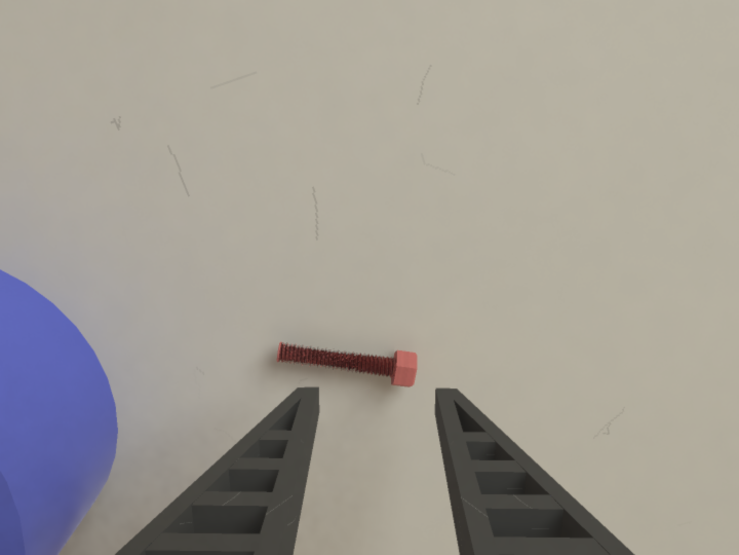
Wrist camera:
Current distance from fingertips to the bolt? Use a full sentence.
The gap between the jaw tips and the bolt is about 0.02 m.
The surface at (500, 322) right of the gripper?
yes
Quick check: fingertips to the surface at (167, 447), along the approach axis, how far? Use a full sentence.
In the gripper's forward direction, the gap from the tips to the surface at (167, 447) measures 0.03 m.
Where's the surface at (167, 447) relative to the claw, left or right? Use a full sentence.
With respect to the fingers, the surface at (167, 447) is located on the left.
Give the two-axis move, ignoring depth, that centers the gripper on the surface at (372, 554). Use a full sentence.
In its own frame, the gripper should go toward the surface at (372, 554) by 0.00 m to the left and 0.07 m down.
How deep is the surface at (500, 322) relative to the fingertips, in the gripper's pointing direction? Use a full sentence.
Along the tool axis, the surface at (500, 322) sits beyond the tool tip by 0.03 m.
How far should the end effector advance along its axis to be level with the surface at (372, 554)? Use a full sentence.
In the gripper's forward direction, the gap from the tips to the surface at (372, 554) measures 0.03 m.
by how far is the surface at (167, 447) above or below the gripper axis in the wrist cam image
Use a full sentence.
For the arm to point straight at the surface at (167, 447), its up/down shift in the gripper's own frame is 0.03 m down.
